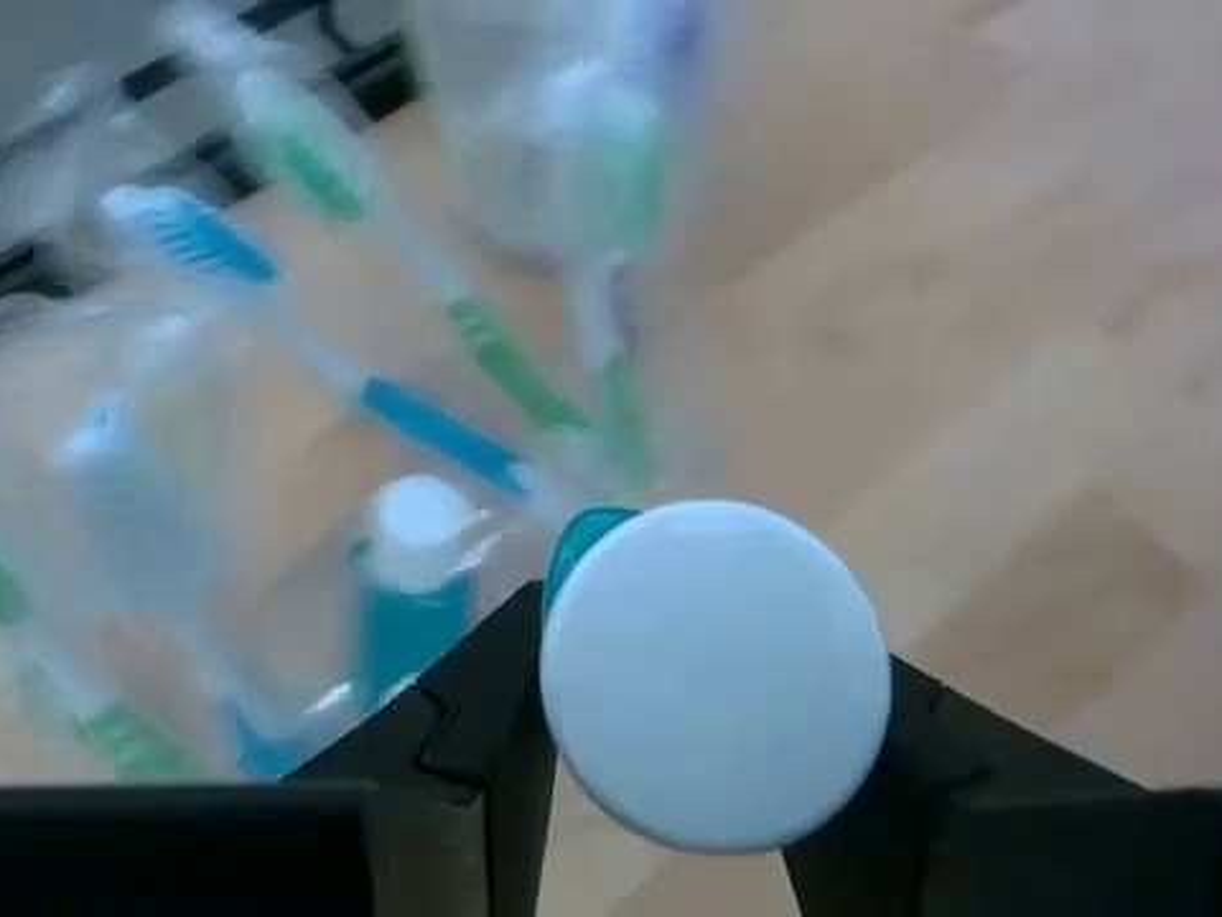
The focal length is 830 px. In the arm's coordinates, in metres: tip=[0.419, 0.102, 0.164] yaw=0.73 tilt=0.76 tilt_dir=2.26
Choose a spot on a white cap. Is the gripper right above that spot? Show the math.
White cap: at (711, 648)
Where the gripper would land: (645, 610)
Offset right in the picture ≈ 0.000 m
Offset up in the picture ≈ -0.013 m
Picture right, in the arm's axes = (cos(yaw), sin(yaw)) = (cos(0.73), sin(0.73)) = (0.745, 0.667)
Picture up, in the arm's axes = (-sin(yaw), cos(yaw)) = (-0.667, 0.745)
Move = offset right * picture right + offset up * picture up = 0.000 * (0.745, 0.667) + (-0.013) * (-0.667, 0.745) = (0.009, -0.010) m
Goal = tip + move = (0.419, 0.102) + (0.009, -0.010) = (0.428, 0.092) m
Length of the move = sqrt(0.009^2 + (-0.010)^2) = 0.013 m
Lined up (within 0.02 m)? 0.013 < 0.02, so yes
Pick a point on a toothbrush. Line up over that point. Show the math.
Toothbrush: at (304, 149)
Where the gripper would land: (645, 610)
Offset right in the picture ≈ -0.056 m
Offset up in the picture ≈ 0.082 m
Picture right, in the arm's axes = (cos(yaw), sin(yaw)) = (cos(0.73), sin(0.73)) = (0.745, 0.667)
Picture up, in the arm's axes = (-sin(yaw), cos(yaw)) = (-0.667, 0.745)
Move = offset right * picture right + offset up * picture up = -0.056 * (0.745, 0.667) + 0.082 * (-0.667, 0.745) = (-0.096, 0.024) m
Goal = tip + move = (0.419, 0.102) + (-0.096, 0.024) = (0.323, 0.126) m
Length of the move = sqrt((-0.096)^2 + 0.024^2) = 0.099 m
Lined up before the move (within 0.02 m)? 0.099 >= 0.02, so no
